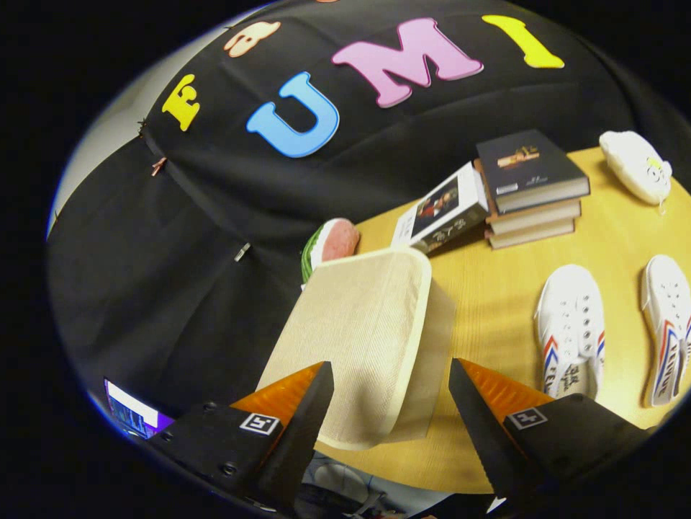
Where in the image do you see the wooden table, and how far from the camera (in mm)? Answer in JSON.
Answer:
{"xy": [494, 288], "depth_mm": 337}

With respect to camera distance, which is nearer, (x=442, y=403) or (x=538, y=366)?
(x=538, y=366)

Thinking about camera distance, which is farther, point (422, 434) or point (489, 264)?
point (489, 264)

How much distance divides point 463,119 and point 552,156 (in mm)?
376

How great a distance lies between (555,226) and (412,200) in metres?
0.580

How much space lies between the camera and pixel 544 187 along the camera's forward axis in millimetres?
249

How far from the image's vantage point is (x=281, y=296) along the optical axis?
122.3 centimetres

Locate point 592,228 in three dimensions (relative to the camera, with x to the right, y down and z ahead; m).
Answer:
(0.423, -0.073, 0.237)

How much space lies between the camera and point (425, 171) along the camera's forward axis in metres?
0.722

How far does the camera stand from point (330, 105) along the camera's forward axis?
626 mm

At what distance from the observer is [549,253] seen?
29.0 cm

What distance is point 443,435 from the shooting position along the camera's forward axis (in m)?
0.222

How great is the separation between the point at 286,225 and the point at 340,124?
0.580 metres

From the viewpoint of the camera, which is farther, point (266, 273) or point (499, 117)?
point (266, 273)

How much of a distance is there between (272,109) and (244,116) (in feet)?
0.456

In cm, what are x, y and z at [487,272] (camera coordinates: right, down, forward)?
(25.4, 2.5, 37.0)

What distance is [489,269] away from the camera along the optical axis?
36.9cm

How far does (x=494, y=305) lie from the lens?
31.7 centimetres
